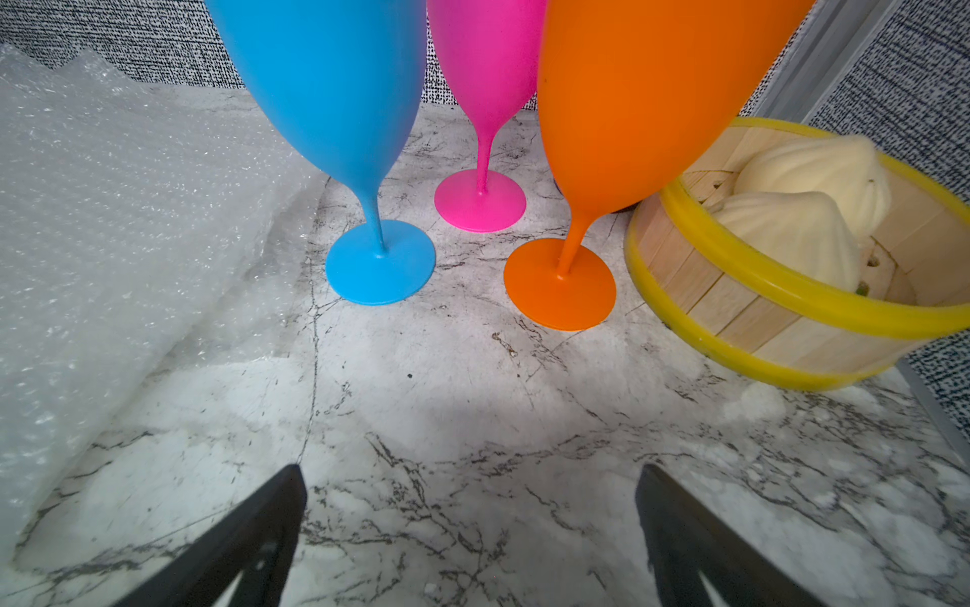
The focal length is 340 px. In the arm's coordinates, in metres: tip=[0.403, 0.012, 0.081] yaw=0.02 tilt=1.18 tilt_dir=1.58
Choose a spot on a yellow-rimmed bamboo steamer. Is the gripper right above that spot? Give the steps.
Yellow-rimmed bamboo steamer: at (799, 334)
Spot straight below the gripper: (468, 533)
Offset right in the image ~ 0.158 m
Offset up in the image ~ 0.073 m
Image right, in the arm's axes = (cos(yaw), sin(yaw)) = (cos(0.02), sin(0.02)) = (1.000, 0.020)
Image up, in the arm's axes = (-sin(yaw), cos(yaw)) = (-0.020, 1.000)
Move = offset right * image right + offset up * image up = 0.158 * (1.000, 0.020) + 0.073 * (-0.020, 1.000) = (0.157, 0.076) m
Goal = tip + move = (0.403, 0.012) + (0.157, 0.076) = (0.560, 0.088) m
Length of the move = sqrt(0.157**2 + 0.076**2) = 0.174 m
Lined up (within 0.02 m)? 0.174 >= 0.02, so no
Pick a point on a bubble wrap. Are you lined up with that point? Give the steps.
Bubble wrap: at (146, 188)
Spot straight below the gripper: (468, 533)
Offset right in the image ~ -0.265 m
Offset up in the image ~ 0.213 m
Image right, in the arm's axes = (cos(yaw), sin(yaw)) = (cos(0.02), sin(0.02)) = (1.000, 0.020)
Image up, in the arm's axes = (-sin(yaw), cos(yaw)) = (-0.020, 1.000)
Move = offset right * image right + offset up * image up = -0.265 * (1.000, 0.020) + 0.213 * (-0.020, 1.000) = (-0.269, 0.208) m
Goal = tip + move = (0.403, 0.012) + (-0.269, 0.208) = (0.134, 0.220) m
Length of the move = sqrt((-0.269)**2 + 0.208**2) = 0.340 m
Lined up (within 0.02 m)? 0.340 >= 0.02, so no
